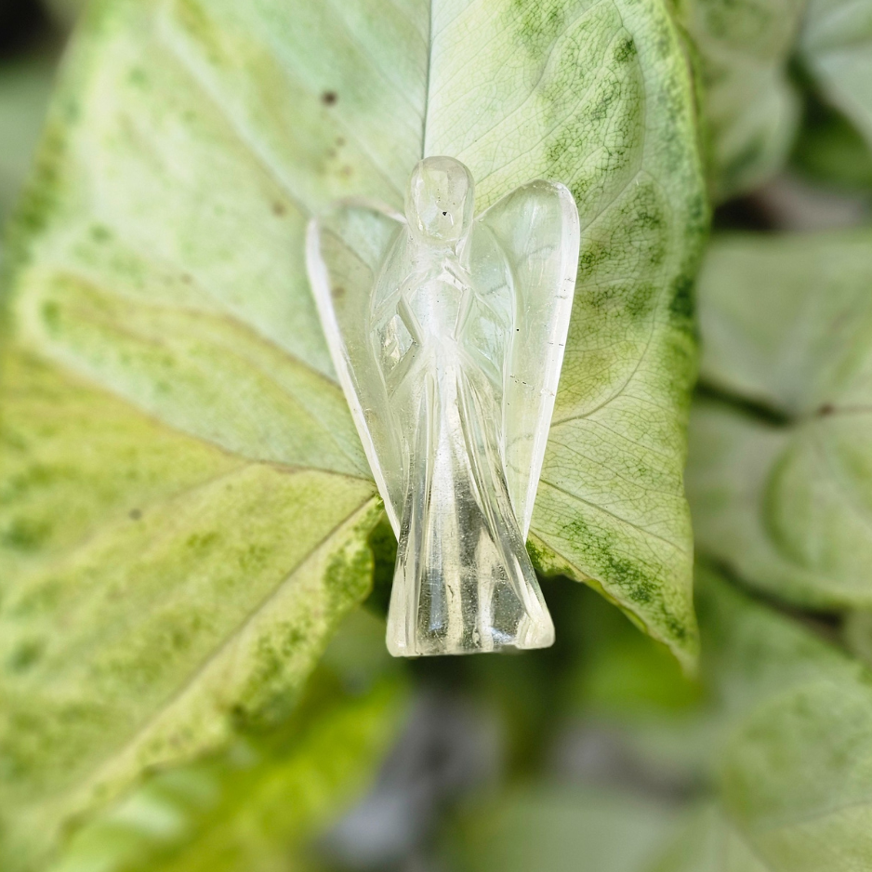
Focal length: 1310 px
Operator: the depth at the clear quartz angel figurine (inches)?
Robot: 5.2 in
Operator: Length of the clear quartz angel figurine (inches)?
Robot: 2.0 in
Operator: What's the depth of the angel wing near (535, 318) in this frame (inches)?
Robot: 5.1 in
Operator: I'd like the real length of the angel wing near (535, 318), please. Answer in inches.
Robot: 1.4 in
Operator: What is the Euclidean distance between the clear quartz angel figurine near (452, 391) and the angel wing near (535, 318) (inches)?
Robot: 0.4 in
